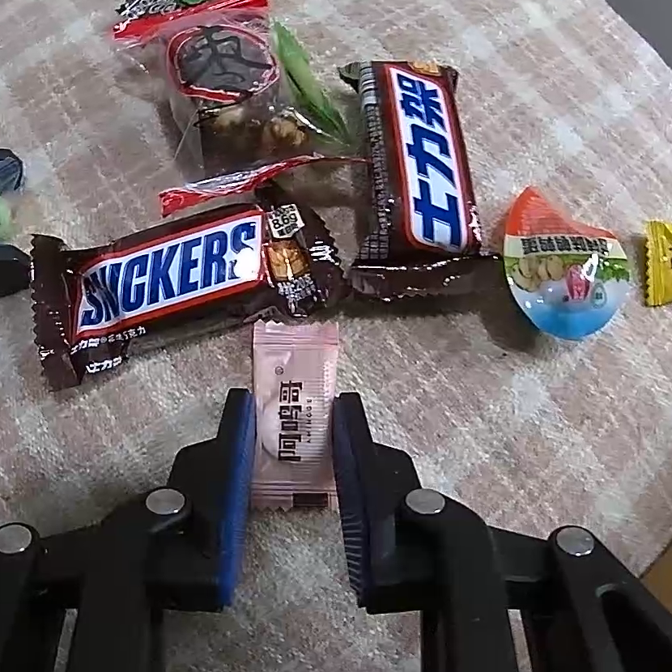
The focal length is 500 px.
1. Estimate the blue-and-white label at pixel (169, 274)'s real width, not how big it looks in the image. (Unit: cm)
1.7
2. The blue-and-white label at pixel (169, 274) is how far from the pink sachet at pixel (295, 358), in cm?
3.7
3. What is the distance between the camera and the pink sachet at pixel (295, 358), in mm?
125
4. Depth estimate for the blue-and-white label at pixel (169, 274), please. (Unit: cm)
11.6
